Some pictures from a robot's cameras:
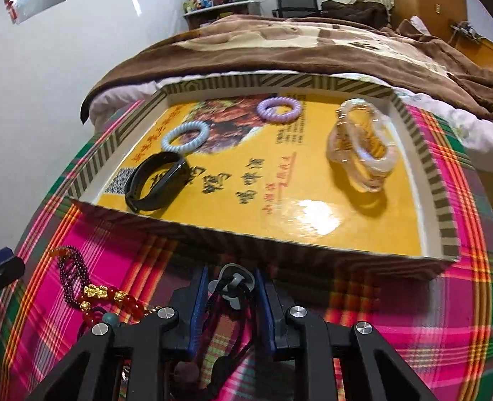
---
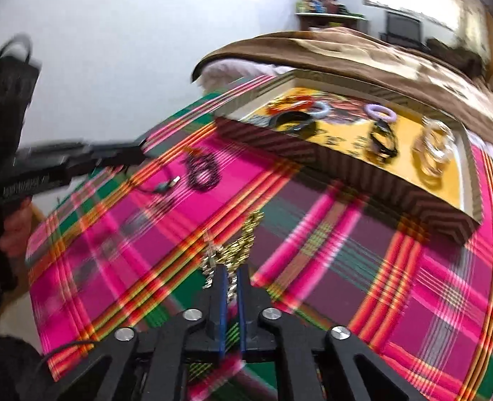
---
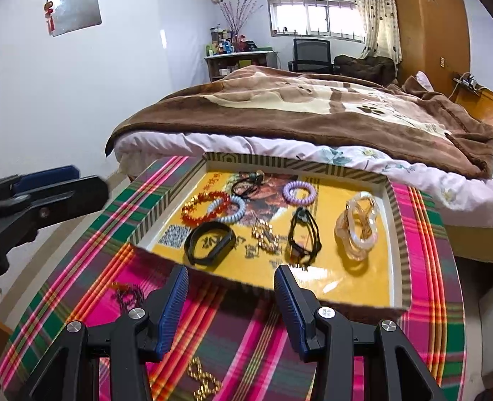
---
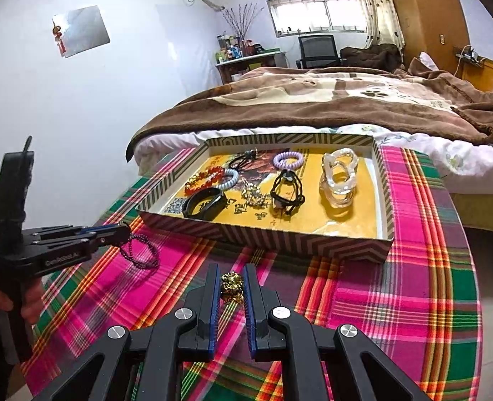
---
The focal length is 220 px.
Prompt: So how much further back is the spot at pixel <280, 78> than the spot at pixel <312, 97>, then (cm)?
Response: 32.9

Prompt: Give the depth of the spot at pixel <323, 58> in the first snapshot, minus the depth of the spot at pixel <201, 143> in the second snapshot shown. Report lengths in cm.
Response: 22.0

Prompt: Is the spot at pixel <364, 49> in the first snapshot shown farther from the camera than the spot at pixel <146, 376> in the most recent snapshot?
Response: Yes.

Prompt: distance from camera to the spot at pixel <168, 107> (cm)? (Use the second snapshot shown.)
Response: 133.5

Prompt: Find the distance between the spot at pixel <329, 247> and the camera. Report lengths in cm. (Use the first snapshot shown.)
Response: 9.9

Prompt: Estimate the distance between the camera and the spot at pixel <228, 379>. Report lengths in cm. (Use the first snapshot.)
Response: 9.2

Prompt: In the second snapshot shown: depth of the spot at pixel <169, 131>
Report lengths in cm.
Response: 32.8

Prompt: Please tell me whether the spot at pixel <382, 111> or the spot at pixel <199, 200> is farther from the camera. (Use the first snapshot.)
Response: spot at pixel <382, 111>

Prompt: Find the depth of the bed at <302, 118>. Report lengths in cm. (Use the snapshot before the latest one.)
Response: 70.6

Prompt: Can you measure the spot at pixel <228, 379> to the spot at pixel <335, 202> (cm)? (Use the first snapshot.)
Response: 13.7

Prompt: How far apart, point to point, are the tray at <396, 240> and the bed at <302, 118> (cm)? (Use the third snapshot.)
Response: 57.9

